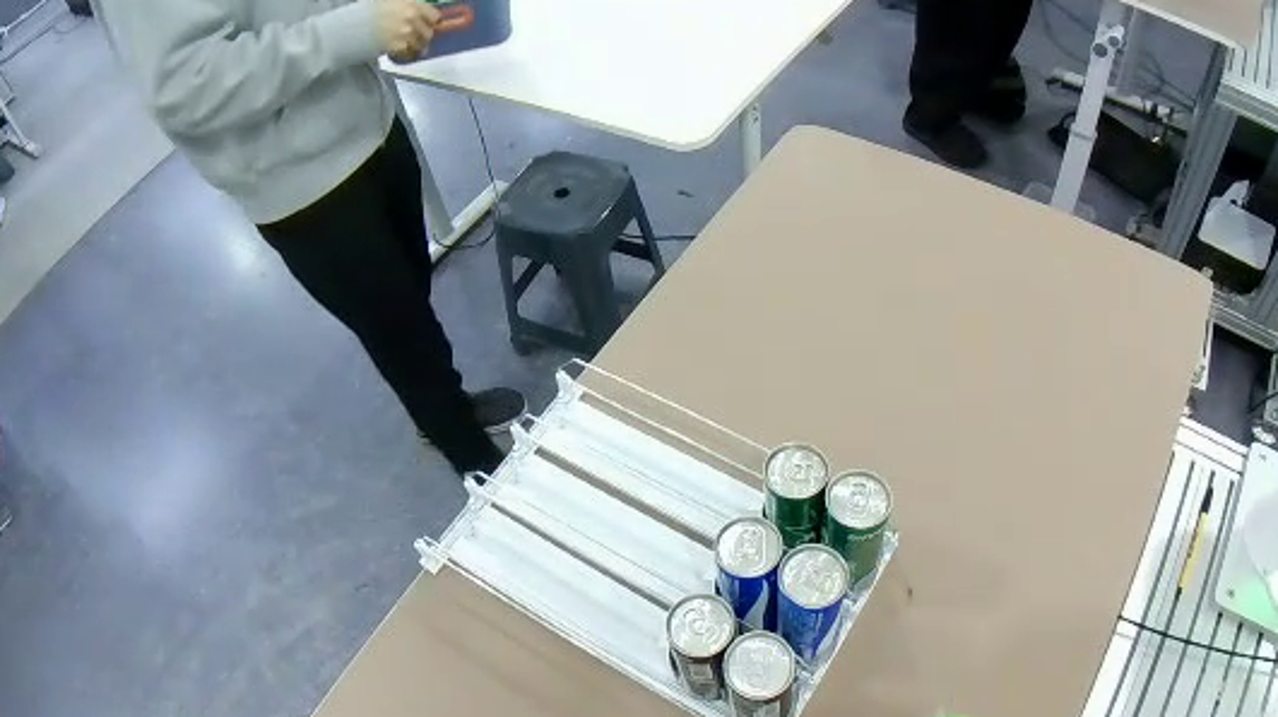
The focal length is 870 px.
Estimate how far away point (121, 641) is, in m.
1.757
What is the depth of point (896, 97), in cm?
260.0
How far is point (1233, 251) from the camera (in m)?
1.783
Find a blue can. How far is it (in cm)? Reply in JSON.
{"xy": [812, 578], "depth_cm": 62.2}
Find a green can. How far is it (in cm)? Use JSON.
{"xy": [860, 501], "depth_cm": 65.1}
